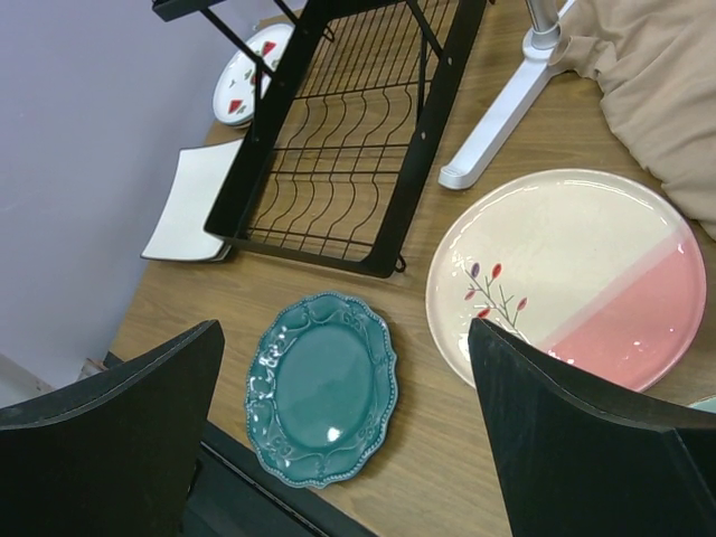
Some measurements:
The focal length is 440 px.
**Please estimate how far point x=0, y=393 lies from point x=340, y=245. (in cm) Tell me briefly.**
Point x=0, y=393 and point x=340, y=245 are 36.6 cm apart.

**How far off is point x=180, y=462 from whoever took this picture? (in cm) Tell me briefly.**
Point x=180, y=462 lies at roughly 11.3 cm from the camera.

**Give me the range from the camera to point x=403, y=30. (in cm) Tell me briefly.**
The depth of point x=403, y=30 is 60.7 cm.

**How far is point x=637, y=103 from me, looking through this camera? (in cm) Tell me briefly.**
Point x=637, y=103 appears at a camera distance of 38.6 cm.

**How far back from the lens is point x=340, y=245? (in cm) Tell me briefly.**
The distance between the lens and point x=340, y=245 is 52.5 cm.

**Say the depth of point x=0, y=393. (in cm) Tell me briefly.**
Point x=0, y=393 lies at roughly 40.9 cm from the camera.

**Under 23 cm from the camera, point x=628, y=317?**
no

